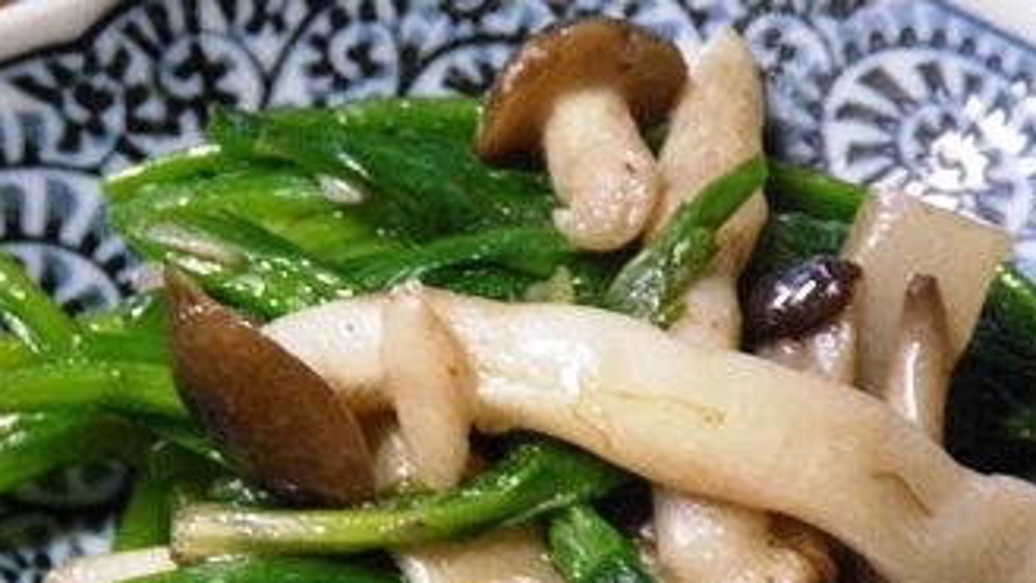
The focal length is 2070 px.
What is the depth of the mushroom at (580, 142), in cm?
25.2
